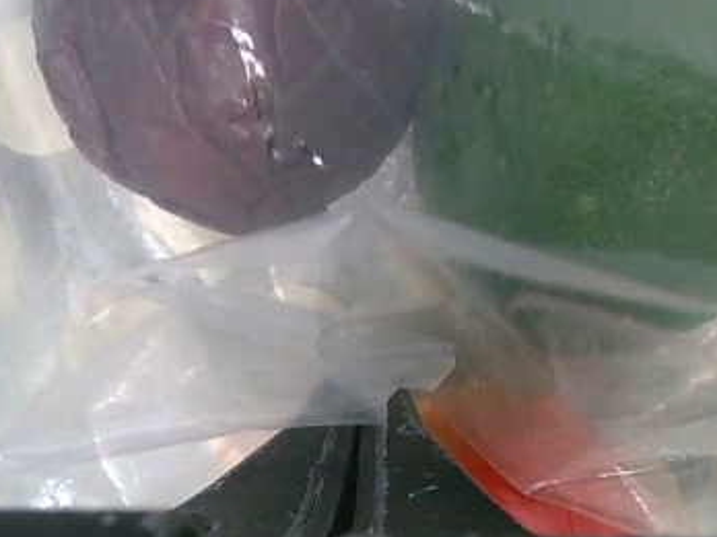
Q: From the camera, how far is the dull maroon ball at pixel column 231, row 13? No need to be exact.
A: 150 mm or so.
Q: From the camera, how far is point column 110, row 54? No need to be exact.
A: 156 mm or so.
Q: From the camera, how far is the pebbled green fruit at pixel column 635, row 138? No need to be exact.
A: 156 mm or so.
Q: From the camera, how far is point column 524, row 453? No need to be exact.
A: 177 mm or so.
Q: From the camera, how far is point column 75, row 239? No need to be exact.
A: 194 mm or so.
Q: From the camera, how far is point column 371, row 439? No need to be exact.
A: 104 mm or so.
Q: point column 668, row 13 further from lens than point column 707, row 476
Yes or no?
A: No
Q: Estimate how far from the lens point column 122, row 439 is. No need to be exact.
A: Maybe 211 mm.
